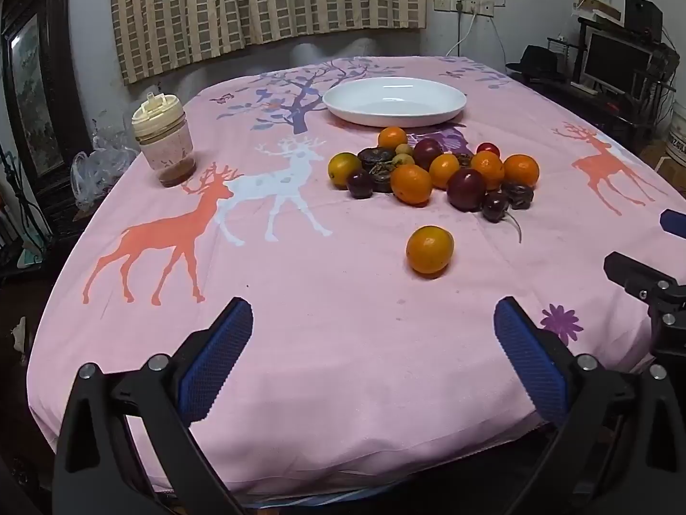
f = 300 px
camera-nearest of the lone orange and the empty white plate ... lone orange
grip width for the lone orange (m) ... 0.04
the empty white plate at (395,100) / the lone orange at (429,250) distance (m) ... 0.41
